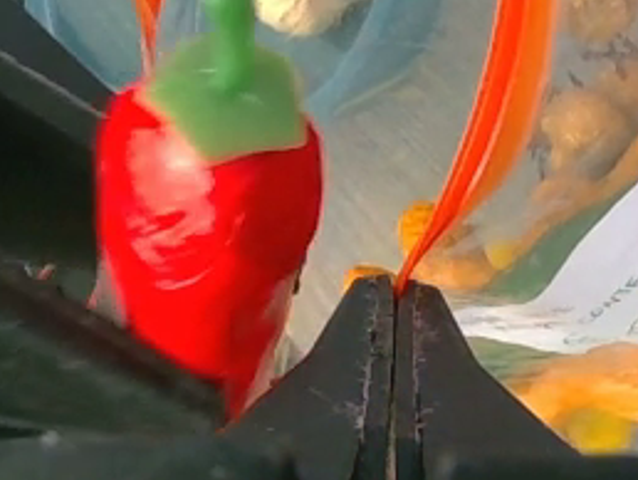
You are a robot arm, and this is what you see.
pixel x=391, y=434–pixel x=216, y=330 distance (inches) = 2.2
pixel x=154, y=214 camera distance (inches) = 4.9
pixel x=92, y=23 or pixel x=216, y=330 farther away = pixel x=92, y=23
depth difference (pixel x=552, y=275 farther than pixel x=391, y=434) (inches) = 3.7
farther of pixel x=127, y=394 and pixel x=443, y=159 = pixel x=443, y=159
